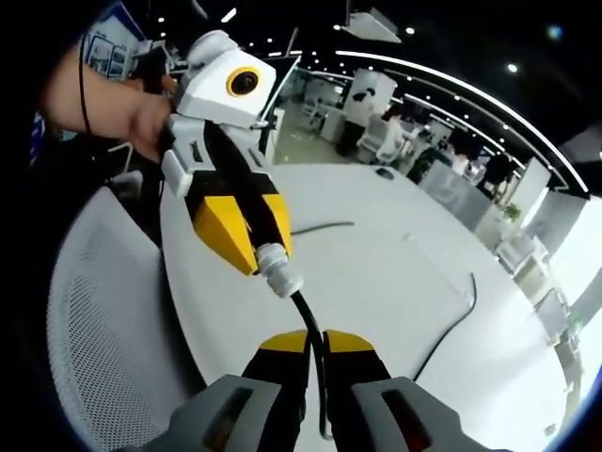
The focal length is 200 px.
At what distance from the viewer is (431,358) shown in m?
0.267

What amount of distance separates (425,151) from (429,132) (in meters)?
2.172

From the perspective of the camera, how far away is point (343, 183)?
2.289 ft

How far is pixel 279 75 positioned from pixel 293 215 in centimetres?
42.3

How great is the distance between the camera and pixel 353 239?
0.467 meters

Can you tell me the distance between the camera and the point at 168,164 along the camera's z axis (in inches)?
3.71

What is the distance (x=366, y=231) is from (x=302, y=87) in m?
5.363

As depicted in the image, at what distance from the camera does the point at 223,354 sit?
209 mm

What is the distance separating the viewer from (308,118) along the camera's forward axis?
4059 millimetres

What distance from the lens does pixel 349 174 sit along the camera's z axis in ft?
2.581

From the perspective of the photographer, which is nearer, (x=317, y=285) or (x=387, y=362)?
(x=387, y=362)

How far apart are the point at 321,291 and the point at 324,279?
28mm

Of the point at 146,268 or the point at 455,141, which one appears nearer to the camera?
the point at 146,268

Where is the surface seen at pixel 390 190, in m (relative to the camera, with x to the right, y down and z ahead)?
(0.352, -0.188, 0.803)

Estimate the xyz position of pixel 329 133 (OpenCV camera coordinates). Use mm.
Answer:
(393, -1989, 3568)

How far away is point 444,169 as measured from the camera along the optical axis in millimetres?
910

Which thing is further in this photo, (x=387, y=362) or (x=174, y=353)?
(x=387, y=362)

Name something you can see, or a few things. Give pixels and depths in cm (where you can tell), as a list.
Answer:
- gland (278,269): 10.4 cm
- cable (307,315)
